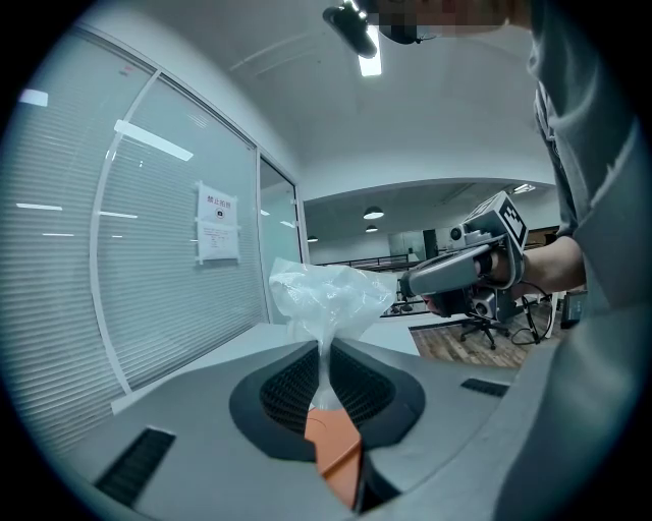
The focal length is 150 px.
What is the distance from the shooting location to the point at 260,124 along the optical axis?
127.5 cm

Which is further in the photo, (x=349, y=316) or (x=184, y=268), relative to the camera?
(x=184, y=268)

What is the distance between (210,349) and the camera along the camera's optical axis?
68.0 cm

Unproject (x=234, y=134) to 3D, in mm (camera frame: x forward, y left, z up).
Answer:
(958, 756, 1050)

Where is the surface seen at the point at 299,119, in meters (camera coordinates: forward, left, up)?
(2.047, 0.449, 2.393)

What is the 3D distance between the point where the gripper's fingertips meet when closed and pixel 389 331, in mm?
792

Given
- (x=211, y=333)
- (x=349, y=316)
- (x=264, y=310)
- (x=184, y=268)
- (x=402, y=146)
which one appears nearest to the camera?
(x=349, y=316)

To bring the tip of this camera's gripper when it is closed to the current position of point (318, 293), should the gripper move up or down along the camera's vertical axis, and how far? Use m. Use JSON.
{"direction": "up", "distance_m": 0.028}

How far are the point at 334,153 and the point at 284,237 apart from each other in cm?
157.7

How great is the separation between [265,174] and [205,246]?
111.1cm

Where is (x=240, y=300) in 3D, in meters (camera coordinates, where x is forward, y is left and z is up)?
(0.985, 0.594, -0.284)

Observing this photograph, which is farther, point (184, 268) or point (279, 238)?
point (279, 238)

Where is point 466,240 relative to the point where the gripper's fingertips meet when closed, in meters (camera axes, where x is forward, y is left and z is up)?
(0.062, -0.190, 0.081)

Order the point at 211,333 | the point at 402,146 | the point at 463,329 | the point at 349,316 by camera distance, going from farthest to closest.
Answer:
the point at 402,146
the point at 463,329
the point at 211,333
the point at 349,316

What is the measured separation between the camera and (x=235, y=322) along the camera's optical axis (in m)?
0.907

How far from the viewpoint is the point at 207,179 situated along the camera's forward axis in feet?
2.503

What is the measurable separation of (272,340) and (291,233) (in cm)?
145.6

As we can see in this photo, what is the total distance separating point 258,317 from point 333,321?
1221 mm

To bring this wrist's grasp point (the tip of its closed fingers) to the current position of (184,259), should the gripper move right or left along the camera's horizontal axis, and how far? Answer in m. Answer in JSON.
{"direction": "left", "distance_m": 0.734}

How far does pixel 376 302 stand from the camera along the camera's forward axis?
0.359ft

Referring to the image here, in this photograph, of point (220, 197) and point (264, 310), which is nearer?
point (220, 197)

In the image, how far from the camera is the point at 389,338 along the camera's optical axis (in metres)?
0.676

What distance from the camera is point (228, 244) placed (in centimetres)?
92.4

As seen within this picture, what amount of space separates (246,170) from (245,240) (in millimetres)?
619

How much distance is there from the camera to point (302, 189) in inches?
89.23

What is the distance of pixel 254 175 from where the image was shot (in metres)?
1.212

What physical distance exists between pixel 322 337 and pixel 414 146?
2794mm
